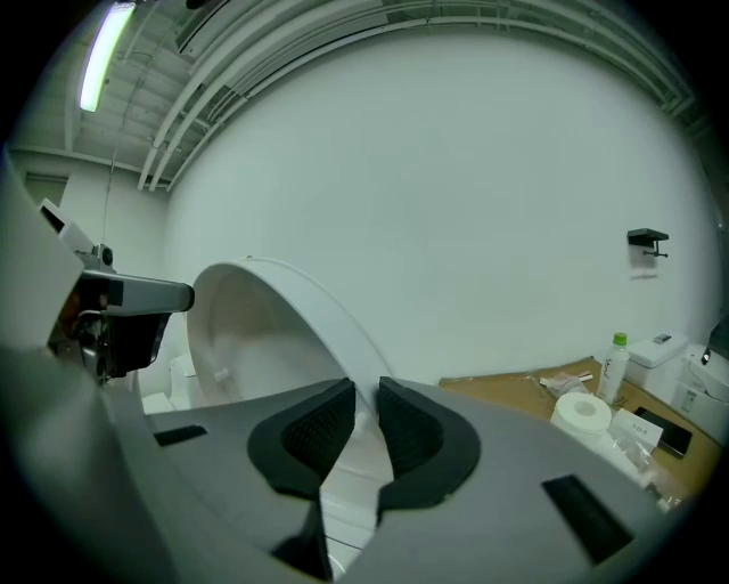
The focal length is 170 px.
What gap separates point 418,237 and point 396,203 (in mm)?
131

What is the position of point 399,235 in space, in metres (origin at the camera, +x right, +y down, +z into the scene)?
(0.100, -0.177, 0.502)

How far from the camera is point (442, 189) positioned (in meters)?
0.450

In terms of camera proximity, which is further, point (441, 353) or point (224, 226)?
point (224, 226)

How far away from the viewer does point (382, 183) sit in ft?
1.661

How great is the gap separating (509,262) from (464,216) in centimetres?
18.9

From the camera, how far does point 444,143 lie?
0.430 metres

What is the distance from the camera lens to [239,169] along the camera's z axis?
2.466ft

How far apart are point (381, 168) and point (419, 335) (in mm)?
563

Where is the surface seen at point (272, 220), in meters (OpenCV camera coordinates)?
(-0.407, -0.318, 0.661)

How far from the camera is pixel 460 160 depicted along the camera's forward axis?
42.1 centimetres

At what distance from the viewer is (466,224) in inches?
17.20

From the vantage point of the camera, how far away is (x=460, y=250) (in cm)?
44.8

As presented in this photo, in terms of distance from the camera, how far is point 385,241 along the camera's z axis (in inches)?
20.29

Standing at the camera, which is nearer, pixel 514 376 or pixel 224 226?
pixel 514 376

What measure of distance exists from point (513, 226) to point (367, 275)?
0.471 meters

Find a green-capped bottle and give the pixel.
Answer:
(615,363)
